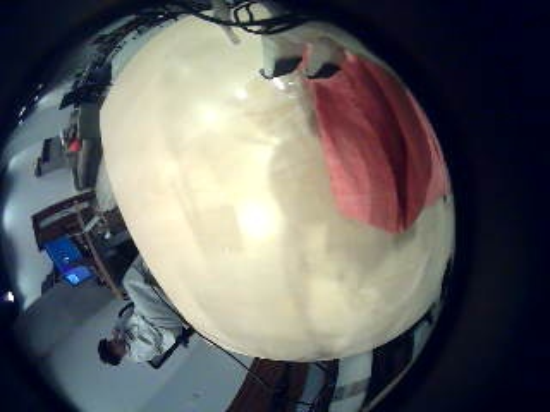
**Question:** Is the point at (196, 337) nearer the camera than the point at (186, 333), or is it the reverse? Tell me briefly.
**Answer:** The point at (186, 333) is in front.

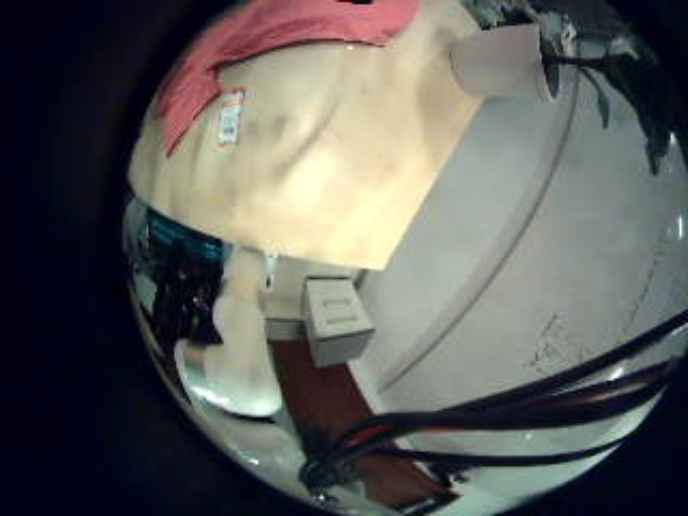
**Question:** Is the point at (489, 117) nearer the camera than the point at (293, 218), or is it the reverse? Tell me briefly.
**Answer:** The point at (293, 218) is in front.

